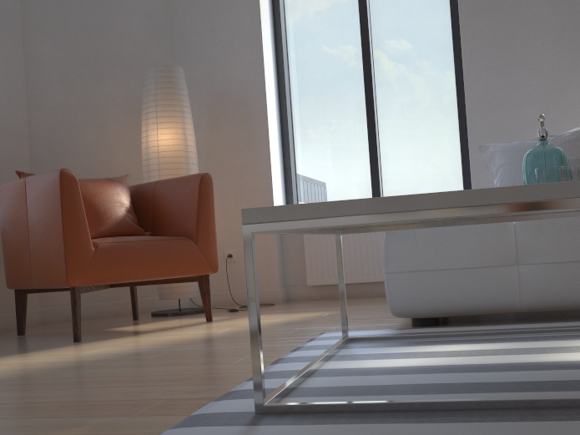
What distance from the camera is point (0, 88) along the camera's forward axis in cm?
440

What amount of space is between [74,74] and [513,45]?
9.16 feet

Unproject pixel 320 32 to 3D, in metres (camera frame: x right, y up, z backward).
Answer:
(0.22, 1.34, -5.41)

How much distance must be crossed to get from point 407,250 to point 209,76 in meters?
2.64

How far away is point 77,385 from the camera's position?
2.17m

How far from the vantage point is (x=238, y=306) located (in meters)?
4.91

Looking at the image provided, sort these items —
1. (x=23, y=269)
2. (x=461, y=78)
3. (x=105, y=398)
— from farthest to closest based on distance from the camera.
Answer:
(x=461, y=78)
(x=23, y=269)
(x=105, y=398)

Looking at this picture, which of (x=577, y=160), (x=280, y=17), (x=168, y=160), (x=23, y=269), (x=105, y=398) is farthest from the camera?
(x=280, y=17)

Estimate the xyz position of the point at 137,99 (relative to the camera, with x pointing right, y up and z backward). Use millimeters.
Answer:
(-1025, 789, -5020)

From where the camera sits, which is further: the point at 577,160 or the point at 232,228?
the point at 232,228

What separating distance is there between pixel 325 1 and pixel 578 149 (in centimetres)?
254

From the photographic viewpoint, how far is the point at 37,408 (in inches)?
73.1

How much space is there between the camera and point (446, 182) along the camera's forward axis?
5.16 meters

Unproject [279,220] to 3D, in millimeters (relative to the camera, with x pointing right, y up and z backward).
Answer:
(-22, -7, -1544)

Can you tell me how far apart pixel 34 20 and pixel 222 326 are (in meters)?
2.42

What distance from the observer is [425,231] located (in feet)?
9.60

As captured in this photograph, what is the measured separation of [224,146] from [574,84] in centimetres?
229

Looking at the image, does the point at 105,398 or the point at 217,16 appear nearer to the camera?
the point at 105,398

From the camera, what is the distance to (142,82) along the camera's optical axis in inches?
199

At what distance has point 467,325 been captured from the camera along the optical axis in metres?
2.95

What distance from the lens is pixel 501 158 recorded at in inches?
142

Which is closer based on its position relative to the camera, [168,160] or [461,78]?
[168,160]

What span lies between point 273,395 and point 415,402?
1.11ft
